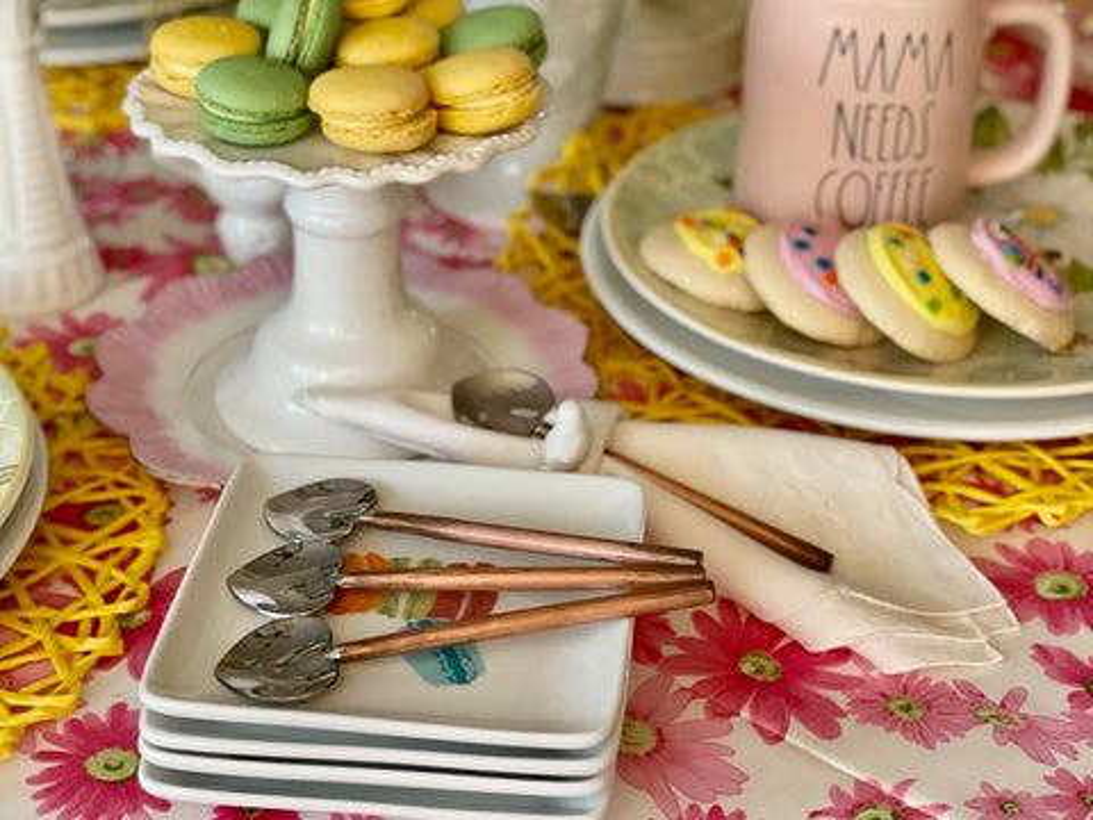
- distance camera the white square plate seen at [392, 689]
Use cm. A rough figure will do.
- The z-distance from the camera to the white square plate seen at [392, 689] is 69 cm.
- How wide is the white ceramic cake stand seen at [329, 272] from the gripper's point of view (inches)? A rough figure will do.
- From the image, the width of the white ceramic cake stand seen at [329, 272] is estimated at 6 in.
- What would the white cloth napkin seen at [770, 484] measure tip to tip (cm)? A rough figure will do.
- The physical length of the white cloth napkin seen at [770, 484] comes to roughly 26 cm.
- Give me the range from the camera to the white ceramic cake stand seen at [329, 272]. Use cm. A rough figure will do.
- The white ceramic cake stand seen at [329, 272] is at a depth of 84 cm.
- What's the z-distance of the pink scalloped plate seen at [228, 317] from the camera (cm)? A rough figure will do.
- From the lens, the pink scalloped plate seen at [228, 317] is about 91 cm away.
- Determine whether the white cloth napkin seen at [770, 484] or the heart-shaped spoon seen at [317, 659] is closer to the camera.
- In the comparison between the white cloth napkin seen at [770, 484] and the heart-shaped spoon seen at [317, 659], the closer to the camera is the heart-shaped spoon.
